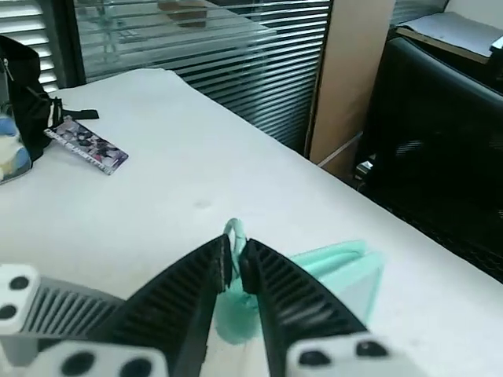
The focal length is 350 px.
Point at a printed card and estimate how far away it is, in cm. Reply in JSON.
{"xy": [87, 145], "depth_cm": 51.7}
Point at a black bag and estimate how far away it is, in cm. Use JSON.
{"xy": [20, 94], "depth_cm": 44.6}
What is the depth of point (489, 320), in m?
0.410
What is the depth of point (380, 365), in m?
0.072
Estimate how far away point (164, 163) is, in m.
0.544
